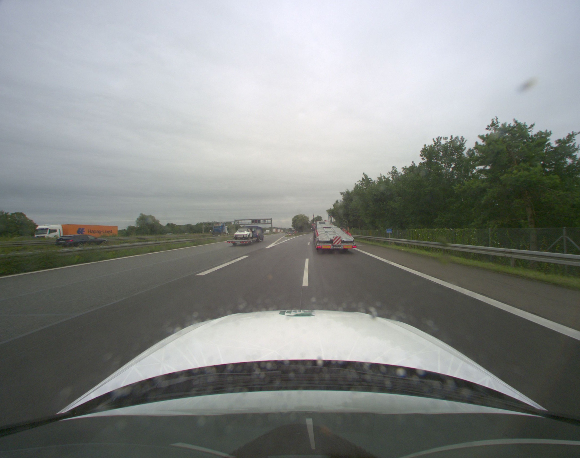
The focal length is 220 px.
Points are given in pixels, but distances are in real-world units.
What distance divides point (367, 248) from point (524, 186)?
33.0ft

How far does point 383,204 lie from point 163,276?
2839 centimetres

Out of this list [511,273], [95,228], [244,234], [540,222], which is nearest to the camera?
[511,273]

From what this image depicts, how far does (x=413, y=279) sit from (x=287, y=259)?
6.26 meters

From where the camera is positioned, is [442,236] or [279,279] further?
[442,236]

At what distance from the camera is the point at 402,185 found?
906 inches

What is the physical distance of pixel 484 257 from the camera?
37.5ft

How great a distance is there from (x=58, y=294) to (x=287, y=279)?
5952mm

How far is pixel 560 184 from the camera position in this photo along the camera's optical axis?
48.2ft

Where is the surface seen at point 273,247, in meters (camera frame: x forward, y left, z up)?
(20.97, 2.02, -1.84)

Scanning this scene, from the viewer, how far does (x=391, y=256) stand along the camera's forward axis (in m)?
12.4

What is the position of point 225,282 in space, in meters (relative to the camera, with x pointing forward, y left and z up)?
(6.41, 2.03, -1.61)

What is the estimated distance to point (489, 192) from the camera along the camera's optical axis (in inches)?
522

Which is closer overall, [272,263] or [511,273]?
[511,273]

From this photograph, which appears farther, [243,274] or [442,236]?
[442,236]

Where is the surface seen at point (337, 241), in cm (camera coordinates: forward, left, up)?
(1330, -263, -83)

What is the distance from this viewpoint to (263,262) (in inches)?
432

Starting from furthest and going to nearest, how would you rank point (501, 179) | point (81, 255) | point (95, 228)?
1. point (95, 228)
2. point (501, 179)
3. point (81, 255)

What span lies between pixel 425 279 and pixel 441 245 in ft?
23.0

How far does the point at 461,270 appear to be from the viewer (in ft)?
26.3

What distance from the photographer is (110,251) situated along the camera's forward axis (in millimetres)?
13257

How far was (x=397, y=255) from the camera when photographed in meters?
13.1

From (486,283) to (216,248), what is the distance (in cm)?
1863
